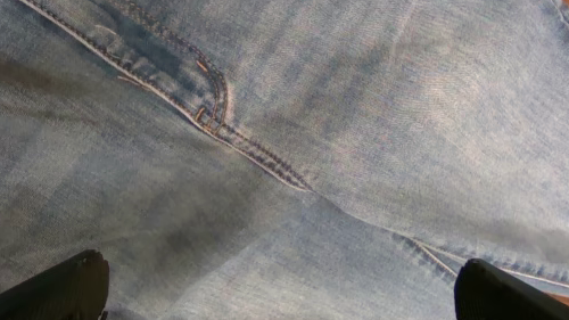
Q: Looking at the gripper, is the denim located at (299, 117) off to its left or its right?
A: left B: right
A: B
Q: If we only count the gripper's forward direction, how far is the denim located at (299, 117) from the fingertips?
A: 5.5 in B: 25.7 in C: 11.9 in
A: A
